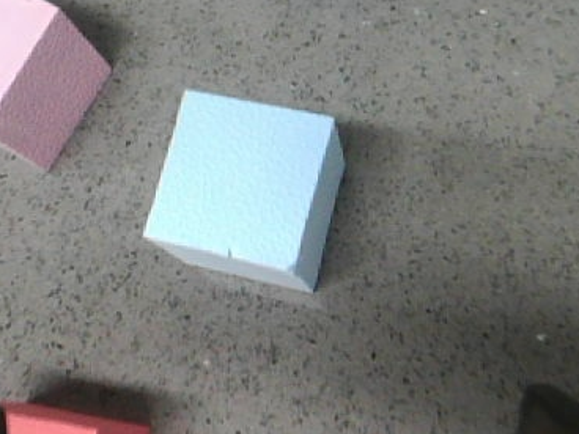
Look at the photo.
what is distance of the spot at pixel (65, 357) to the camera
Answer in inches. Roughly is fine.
13
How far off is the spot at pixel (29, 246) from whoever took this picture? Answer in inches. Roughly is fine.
14
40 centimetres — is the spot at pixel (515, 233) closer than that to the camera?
Yes.
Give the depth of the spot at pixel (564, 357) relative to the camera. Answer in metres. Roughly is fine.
0.31
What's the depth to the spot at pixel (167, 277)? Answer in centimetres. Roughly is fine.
34
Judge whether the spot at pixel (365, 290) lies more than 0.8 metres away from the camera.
No.
